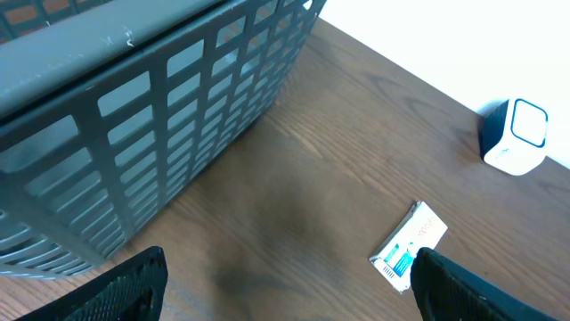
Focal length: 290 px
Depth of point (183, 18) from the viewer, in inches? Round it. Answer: The depth is 5 in.
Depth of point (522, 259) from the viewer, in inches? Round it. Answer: The depth is 17 in.
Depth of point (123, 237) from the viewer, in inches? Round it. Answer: The depth is 11 in.
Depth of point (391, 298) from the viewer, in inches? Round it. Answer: The depth is 14 in.
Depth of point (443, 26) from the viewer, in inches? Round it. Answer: The depth is 21 in.
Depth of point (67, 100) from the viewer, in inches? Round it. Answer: The depth is 4 in.
